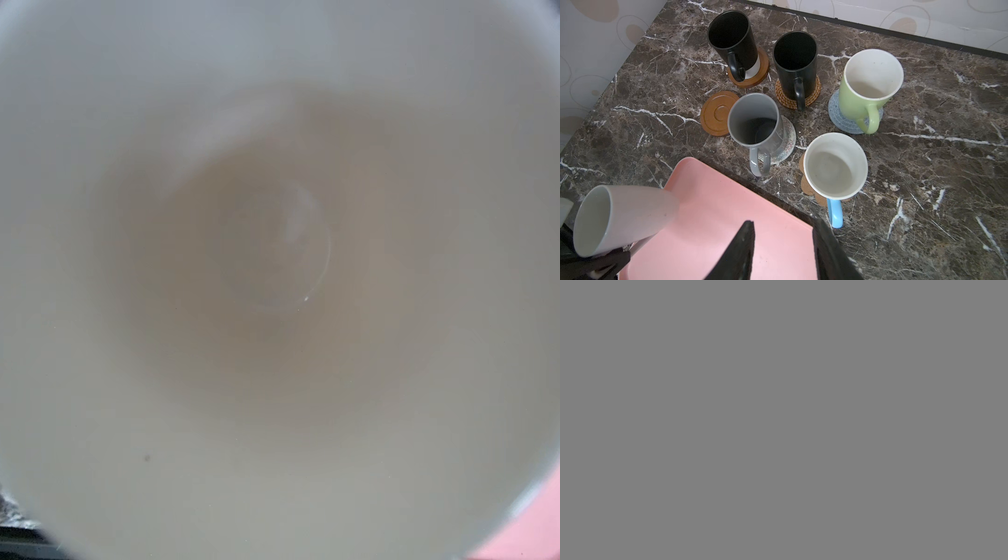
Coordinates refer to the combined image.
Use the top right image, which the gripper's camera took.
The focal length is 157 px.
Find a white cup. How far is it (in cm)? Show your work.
Pixel: (620, 218)
Endpoints: (613, 185), (632, 242)
Apparent size = √((632 − 613)² + (242 − 185)²) = 60 px
Physical size ≈ 7.9 cm
Distance from the camera = focal length × physical size / apparent size = 157 × 7.9 / 60 = 20.7 cm
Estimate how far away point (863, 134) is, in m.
0.320
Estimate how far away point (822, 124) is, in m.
0.340
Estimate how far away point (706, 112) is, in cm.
38.3
